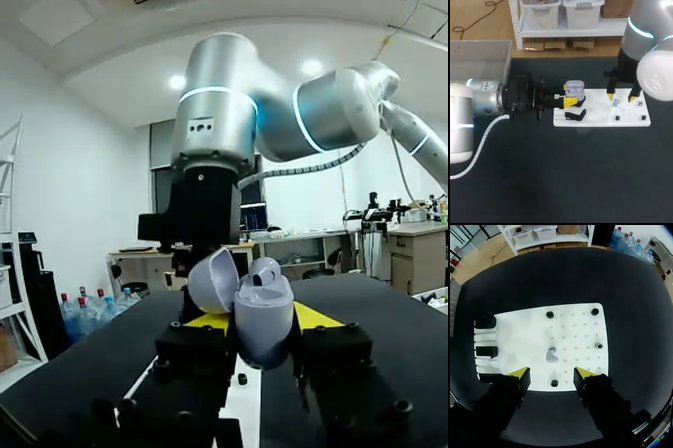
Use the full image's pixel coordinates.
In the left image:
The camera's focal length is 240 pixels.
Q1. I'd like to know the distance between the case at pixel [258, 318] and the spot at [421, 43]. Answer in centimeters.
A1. My estimate is 265.9 centimeters.

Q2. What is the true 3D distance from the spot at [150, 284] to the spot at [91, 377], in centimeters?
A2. Around 291.2 centimeters.

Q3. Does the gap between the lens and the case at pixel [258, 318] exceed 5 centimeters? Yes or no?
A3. Yes.

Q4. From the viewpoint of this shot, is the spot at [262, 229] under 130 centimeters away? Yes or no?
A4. No.

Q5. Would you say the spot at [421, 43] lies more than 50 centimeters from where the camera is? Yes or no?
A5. Yes.

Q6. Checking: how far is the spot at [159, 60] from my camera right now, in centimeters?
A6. The depth is 174.0 centimeters.

